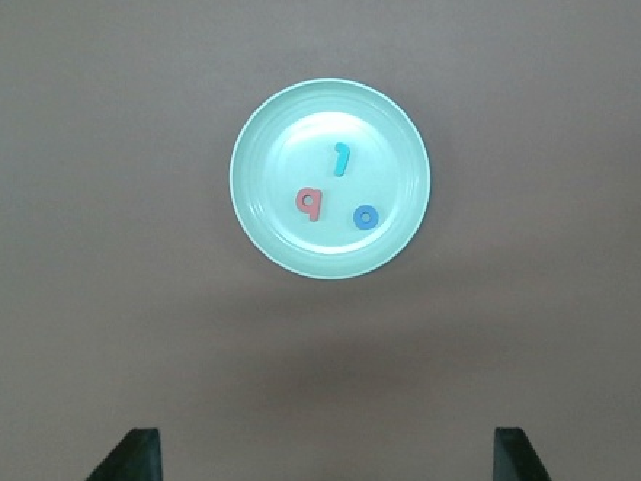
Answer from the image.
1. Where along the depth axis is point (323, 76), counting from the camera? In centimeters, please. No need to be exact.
Around 57 cm.
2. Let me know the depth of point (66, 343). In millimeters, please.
Around 623 mm.
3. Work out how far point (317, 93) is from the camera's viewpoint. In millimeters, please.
Around 554 mm.
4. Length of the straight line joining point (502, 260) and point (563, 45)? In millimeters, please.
Around 228 mm.
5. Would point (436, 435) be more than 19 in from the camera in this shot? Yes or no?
Yes.
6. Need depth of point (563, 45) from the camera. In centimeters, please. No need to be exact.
Around 55 cm.
